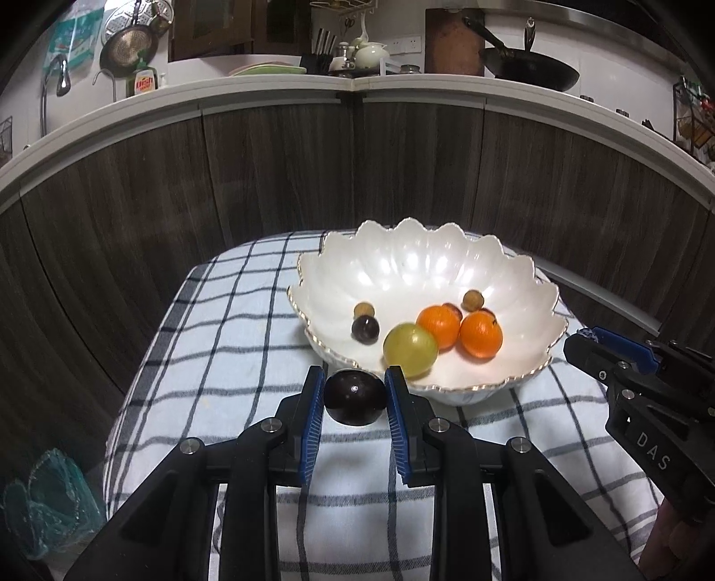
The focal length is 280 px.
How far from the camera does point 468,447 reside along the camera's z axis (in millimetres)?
67

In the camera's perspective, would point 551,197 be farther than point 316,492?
Yes

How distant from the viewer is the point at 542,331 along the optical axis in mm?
225

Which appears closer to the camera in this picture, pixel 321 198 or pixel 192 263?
pixel 192 263

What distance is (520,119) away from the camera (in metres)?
0.40

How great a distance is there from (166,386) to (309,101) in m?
0.68

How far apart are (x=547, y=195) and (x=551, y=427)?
1.624ft

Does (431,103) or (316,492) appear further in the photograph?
(431,103)

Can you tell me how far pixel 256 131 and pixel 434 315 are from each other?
54.1 centimetres

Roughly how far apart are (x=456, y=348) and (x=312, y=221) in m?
0.59

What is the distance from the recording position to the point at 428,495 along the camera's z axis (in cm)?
15.8

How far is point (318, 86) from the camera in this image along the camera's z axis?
514 mm

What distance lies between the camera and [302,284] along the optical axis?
271mm

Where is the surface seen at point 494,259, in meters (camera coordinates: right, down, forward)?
(0.186, -0.060, 0.327)

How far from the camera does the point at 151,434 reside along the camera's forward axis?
0.592 feet

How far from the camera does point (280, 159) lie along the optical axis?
57.1cm

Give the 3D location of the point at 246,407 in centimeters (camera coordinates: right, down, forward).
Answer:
(-9.6, 9.2, 21.9)

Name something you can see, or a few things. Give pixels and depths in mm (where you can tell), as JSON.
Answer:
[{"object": "black wok", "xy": [532, 67]}, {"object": "pale teapot", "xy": [371, 52]}, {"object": "checked cloth", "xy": [215, 340], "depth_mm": 282}, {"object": "kitchen counter", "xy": [268, 87], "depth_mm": 432}, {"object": "dish soap bottle", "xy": [144, 83]}, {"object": "dark plum", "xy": [354, 399], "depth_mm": 109}]
